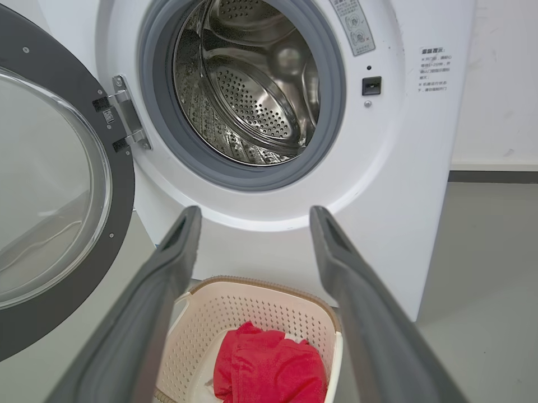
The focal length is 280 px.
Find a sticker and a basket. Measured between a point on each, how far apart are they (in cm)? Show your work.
Sticker: pixel (435, 63), depth ~ 30.1 cm
Basket: pixel (228, 301), depth ~ 60.1 cm
Gap across the image ~ 45.0 cm
Depth gap = 60.1 - 30.1 = 30.0 cm
Total distance = sqrt(gap across the image**2 + depth gap**2) = sqrt(45.0**2 + 30.0**2) = 54.1 cm
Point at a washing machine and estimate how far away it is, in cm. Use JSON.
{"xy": [253, 109], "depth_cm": 82.7}
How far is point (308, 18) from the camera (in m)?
0.338
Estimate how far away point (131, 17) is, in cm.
42.3
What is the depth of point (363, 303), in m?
0.073
